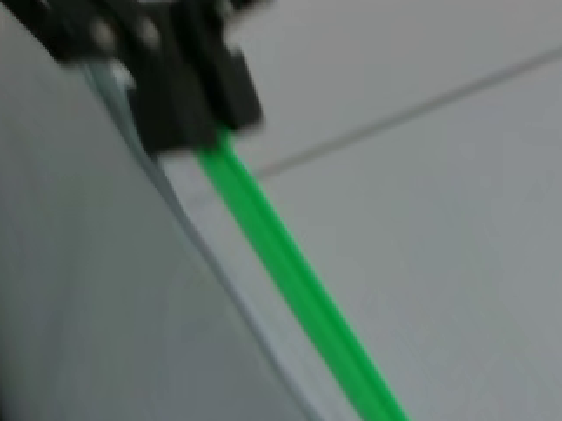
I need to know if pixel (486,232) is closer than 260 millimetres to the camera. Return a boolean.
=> False
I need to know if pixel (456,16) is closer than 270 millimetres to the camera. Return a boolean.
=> False
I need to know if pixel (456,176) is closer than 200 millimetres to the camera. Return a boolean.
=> False
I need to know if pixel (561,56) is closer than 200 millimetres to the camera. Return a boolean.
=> False
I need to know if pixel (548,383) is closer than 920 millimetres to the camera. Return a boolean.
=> True
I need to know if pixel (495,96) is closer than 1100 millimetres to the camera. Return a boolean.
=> True
